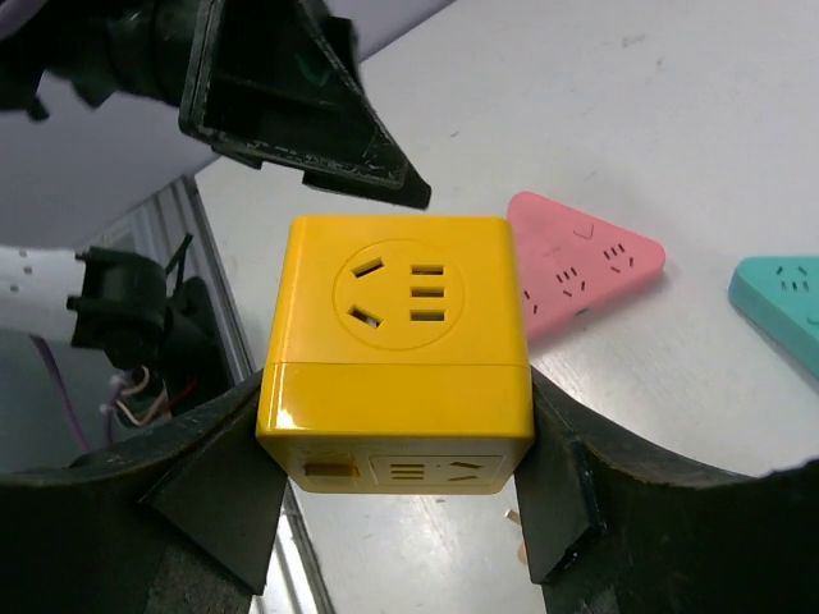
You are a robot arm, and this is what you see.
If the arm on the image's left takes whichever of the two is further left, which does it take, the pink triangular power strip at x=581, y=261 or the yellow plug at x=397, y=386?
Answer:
The yellow plug.
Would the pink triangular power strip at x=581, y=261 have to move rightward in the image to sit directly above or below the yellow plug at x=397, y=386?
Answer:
No.
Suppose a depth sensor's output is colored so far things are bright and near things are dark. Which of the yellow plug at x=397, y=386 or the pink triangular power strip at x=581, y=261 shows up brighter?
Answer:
The pink triangular power strip.
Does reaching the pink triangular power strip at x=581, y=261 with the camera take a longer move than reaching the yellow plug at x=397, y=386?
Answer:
Yes.
